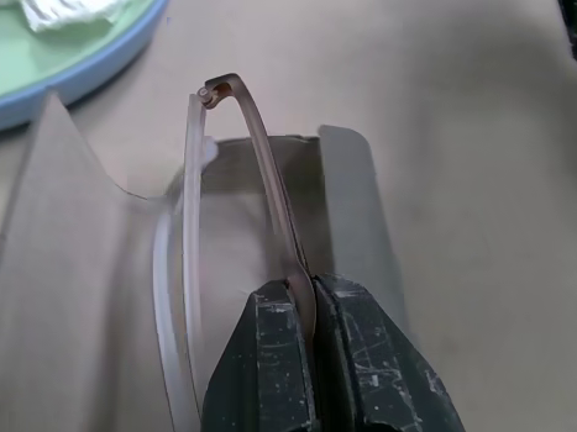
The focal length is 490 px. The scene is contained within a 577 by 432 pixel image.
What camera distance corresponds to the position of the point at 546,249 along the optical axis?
15.2 cm

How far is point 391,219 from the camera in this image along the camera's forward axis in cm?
15.5

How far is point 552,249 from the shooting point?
0.152 metres

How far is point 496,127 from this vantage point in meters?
0.179

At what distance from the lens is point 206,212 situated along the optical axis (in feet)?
0.507

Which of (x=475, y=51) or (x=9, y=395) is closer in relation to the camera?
(x=9, y=395)

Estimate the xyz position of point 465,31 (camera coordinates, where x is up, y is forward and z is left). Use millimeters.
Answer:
(76, 209, -72)

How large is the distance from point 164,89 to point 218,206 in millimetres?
60

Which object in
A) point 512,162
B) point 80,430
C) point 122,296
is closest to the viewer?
point 80,430

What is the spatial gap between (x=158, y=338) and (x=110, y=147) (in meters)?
0.076

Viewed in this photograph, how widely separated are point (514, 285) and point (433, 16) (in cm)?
12.5

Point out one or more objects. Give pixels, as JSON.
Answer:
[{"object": "glasses", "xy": [193, 222]}]

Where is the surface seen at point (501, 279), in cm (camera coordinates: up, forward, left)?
(-1.9, 14.6, -6.1)

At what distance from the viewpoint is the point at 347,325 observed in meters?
0.076

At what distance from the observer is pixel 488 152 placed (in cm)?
17.2

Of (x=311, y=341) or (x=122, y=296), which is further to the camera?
(x=122, y=296)

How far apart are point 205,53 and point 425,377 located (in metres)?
0.163

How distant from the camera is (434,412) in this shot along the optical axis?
0.064m
